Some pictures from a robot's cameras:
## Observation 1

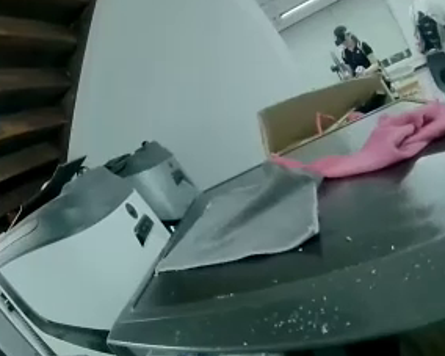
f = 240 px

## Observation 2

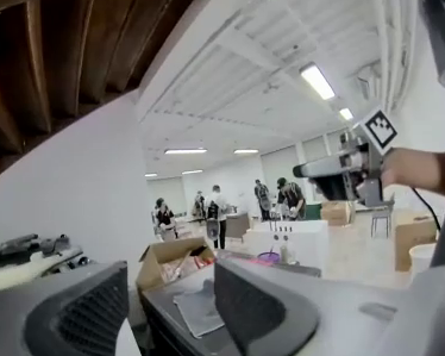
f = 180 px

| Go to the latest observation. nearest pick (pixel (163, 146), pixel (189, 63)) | Pixel (189, 63) |
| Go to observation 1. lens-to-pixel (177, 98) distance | 1.520 m |
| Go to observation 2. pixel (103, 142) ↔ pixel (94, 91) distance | 0.478 m |
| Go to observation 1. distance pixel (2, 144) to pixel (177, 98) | 1.111 m |
